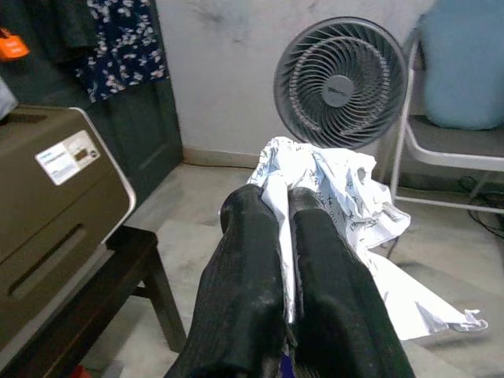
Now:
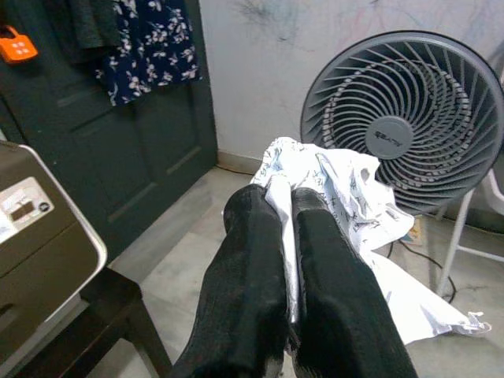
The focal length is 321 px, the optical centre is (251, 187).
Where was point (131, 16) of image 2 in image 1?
[105, 20]
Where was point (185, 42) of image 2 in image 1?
[152, 45]
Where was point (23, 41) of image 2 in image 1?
[15, 41]
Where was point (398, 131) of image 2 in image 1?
[343, 85]
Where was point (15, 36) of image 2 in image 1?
[7, 37]
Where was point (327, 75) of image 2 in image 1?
[291, 51]
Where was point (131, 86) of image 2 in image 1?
[108, 83]
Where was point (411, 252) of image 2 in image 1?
hidden
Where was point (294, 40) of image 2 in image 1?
[247, 41]
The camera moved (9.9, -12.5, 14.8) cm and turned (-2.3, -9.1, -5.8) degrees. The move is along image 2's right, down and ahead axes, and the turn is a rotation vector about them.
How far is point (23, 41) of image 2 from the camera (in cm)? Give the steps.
Same point in image 1: (15, 41)
Lens distortion: small
Without the rotation = (15, 41) rotated by (2.3, 9.1, 5.8) degrees = (97, 20)
Parallax in x = 97 − 23 = 74 px
Pixels from centre = 97 − 251 = -154 px
Depth = (focal length × move right − pixels from centre × move ahead) / parallax = (321 × 9.9 − (-154) × 14.8) / 74 = (3177.9 − (-2279.2)) / 74 = 5457.1 / 74 = 73.7 cm
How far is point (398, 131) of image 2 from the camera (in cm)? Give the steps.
Same point in image 1: (343, 85)
Lens distortion: small
Without the rotation = (343, 85) rotated by (2.3, 9.1, 5.8) degrees = (415, 77)
Parallax in y = 77 − 131 = -54 px
Pixels from centre = 77 − 187 = -110 px
Depth = (focal length × move down − pixels from centre × move ahead) / parallax = (321 × (-12.5) − (-110) × 14.8) / (-54) = (-4012.5 − (-1628)) / (-54) = -2384.5 / (-54) = 44.2 cm
